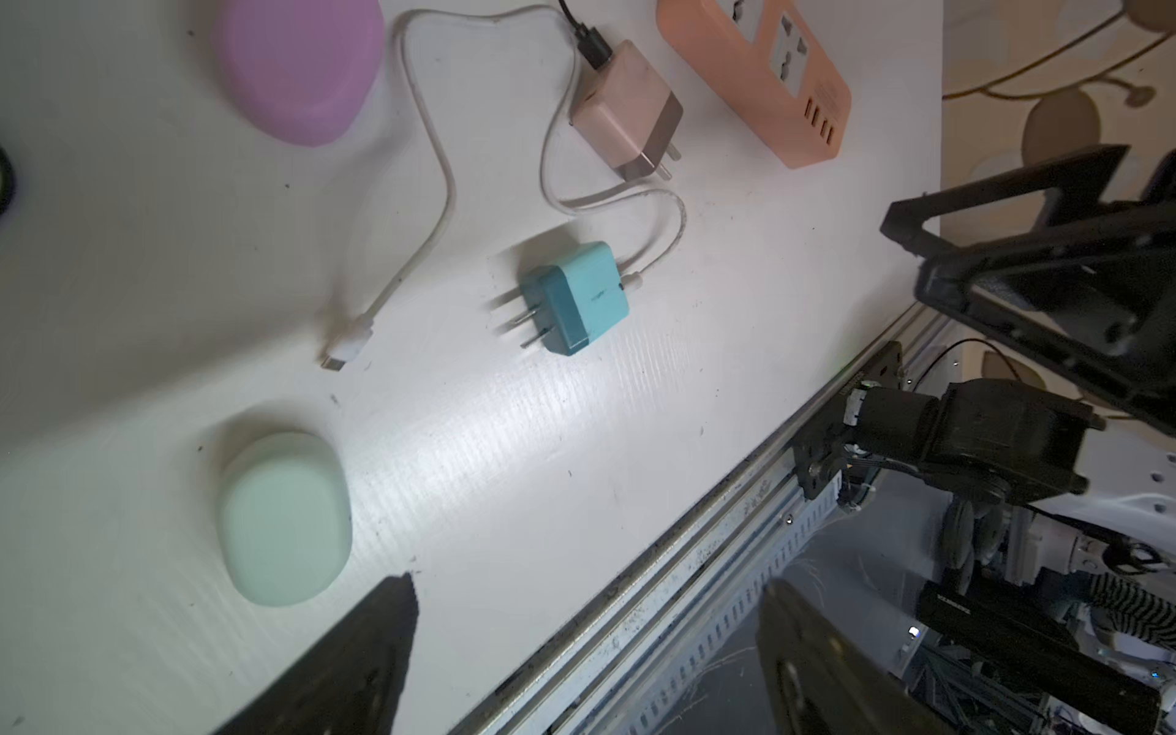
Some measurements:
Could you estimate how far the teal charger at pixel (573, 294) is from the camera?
7.8 inches.
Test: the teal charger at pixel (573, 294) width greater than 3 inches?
No.
